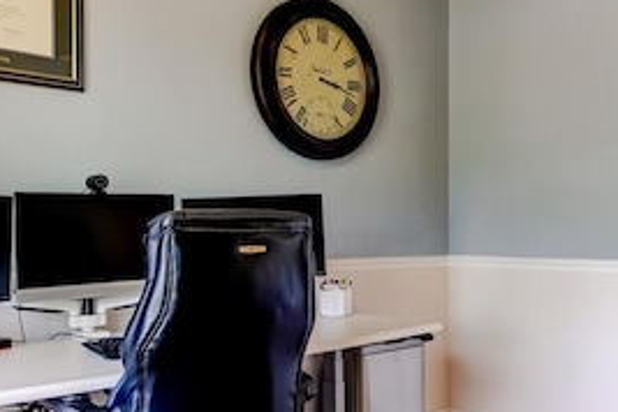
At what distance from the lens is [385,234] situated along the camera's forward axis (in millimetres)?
3384

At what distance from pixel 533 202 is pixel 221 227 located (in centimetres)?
217

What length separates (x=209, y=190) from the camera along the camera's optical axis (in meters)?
2.78

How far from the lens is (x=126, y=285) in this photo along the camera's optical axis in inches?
92.4

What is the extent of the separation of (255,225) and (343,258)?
5.22 feet

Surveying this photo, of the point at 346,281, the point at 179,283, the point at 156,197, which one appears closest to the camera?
the point at 179,283

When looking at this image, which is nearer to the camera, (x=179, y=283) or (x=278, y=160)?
(x=179, y=283)

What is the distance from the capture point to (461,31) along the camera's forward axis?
12.0ft

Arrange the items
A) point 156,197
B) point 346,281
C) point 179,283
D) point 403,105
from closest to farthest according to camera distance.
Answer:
point 179,283 < point 156,197 < point 346,281 < point 403,105

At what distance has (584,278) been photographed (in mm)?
3062

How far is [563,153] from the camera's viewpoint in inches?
125

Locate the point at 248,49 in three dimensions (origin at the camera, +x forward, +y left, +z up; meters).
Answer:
(2.91, 0.24, 0.67)

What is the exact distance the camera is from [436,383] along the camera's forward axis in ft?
11.8

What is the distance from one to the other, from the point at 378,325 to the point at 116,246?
99 cm

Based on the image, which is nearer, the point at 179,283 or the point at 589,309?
the point at 179,283

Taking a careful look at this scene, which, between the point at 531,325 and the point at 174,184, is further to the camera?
the point at 531,325

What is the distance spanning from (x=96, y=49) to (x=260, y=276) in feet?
4.22

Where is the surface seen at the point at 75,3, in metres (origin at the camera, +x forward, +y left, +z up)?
(2.44, 0.80, 0.71)

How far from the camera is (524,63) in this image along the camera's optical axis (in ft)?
11.0

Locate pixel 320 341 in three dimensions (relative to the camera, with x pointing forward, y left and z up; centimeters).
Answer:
(225, -5, -45)

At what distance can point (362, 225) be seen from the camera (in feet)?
10.8

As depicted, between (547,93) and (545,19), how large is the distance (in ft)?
1.22

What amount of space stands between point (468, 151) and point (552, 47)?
2.32ft
